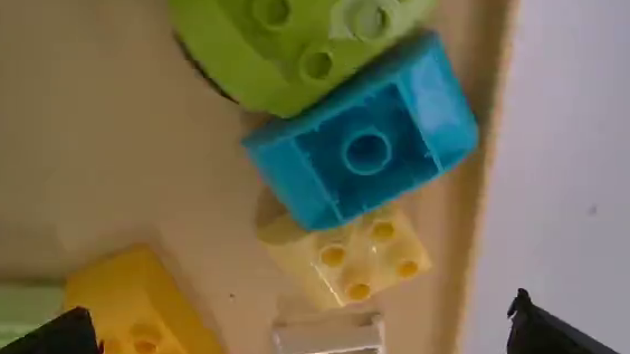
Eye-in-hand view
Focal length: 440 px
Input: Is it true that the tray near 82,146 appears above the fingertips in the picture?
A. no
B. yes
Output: B. yes
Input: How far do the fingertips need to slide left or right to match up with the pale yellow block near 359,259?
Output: right: 0.7 in
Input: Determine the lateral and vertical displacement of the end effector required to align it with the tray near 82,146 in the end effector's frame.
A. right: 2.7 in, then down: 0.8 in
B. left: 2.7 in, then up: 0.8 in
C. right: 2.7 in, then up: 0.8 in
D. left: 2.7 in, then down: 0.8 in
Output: B. left: 2.7 in, then up: 0.8 in
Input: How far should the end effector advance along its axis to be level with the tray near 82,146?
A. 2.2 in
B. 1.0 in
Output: A. 2.2 in
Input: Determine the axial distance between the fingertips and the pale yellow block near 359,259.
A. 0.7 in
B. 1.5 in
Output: B. 1.5 in
